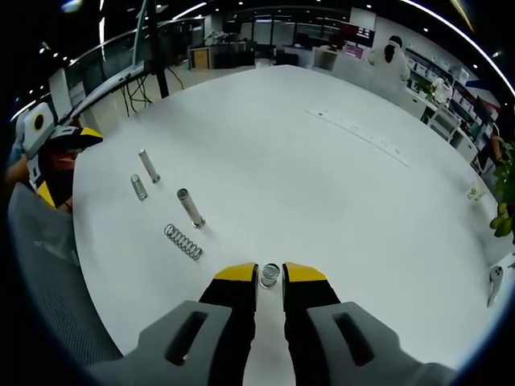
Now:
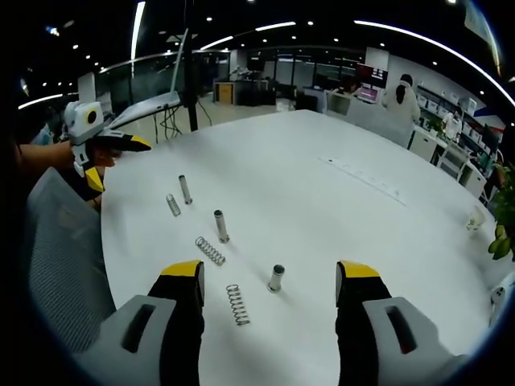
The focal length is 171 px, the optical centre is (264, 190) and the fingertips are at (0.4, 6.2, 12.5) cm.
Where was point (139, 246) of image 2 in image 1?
[108, 246]
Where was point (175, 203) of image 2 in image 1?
[140, 185]
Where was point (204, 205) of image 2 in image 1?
[174, 181]
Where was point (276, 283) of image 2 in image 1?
[269, 281]
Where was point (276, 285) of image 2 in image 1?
[269, 282]
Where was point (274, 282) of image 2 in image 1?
[267, 280]
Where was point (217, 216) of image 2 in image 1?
[182, 198]
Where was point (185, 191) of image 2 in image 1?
[149, 169]
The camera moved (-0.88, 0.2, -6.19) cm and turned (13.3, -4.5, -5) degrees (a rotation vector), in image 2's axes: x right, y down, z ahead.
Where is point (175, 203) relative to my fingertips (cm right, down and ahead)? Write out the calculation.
Same point in image 1: (140, 185)
Lens distortion: too large to triangulate
Depth by eye ≈ 29.1 cm
Right of the camera ≈ -16.9 cm
Down from the camera ≈ 2.6 cm
Offset = (right, down, depth) - fingertips = (-16.9, 2.6, 29.1) - (0.4, 6.2, 12.5) = (-17.3, -3.6, 16.6) cm
If I closed now, would that point be between the fingertips? no
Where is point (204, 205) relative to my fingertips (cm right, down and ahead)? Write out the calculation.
Same point in image 1: (174, 181)
Lens distortion: too large to triangulate
Depth by eye ≈ 30.4 cm
Right of the camera ≈ -11.1 cm
Down from the camera ≈ 2.9 cm
Offset = (right, down, depth) - fingertips = (-11.1, 2.9, 30.4) - (0.4, 6.2, 12.5) = (-11.5, -3.3, 17.9) cm
If I closed now, would that point be between the fingertips? no
